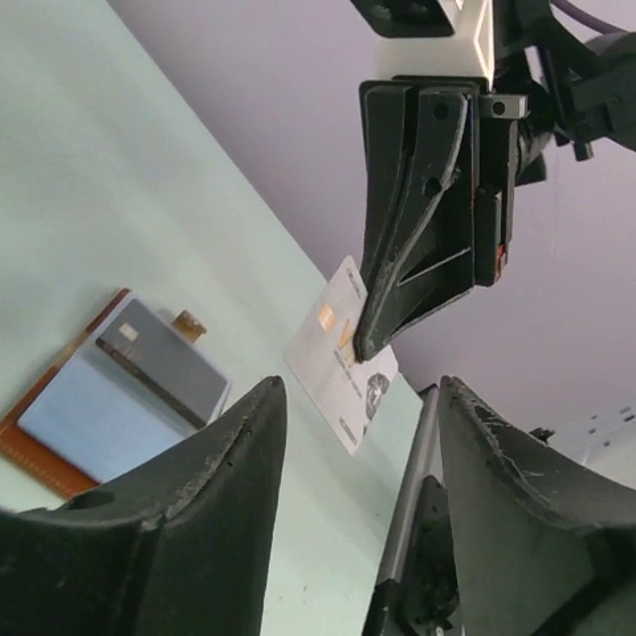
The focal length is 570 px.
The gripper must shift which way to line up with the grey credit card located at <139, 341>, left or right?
Hmm, left.

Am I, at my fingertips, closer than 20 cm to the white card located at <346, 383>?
yes

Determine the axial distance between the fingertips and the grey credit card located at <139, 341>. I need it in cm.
I'd say 13.7 cm.

